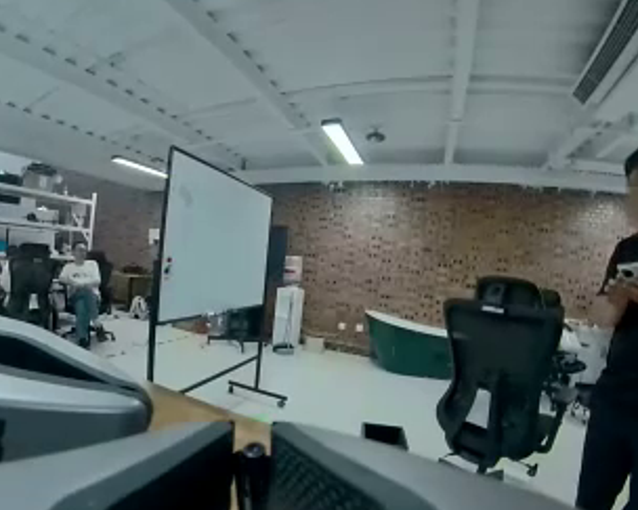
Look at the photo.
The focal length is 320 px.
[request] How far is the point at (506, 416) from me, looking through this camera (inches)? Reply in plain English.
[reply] The camera sees the point at (506, 416) at a depth of 48.4 inches.
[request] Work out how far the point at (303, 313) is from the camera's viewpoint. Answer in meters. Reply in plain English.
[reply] From the lens, the point at (303, 313) is about 4.624 meters away.
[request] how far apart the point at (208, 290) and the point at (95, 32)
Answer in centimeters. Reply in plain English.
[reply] Going straight from the point at (208, 290) to the point at (95, 32) covers 231.1 centimeters.
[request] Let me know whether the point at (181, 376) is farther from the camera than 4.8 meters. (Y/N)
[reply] N.
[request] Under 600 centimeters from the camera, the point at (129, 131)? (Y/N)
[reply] Y.
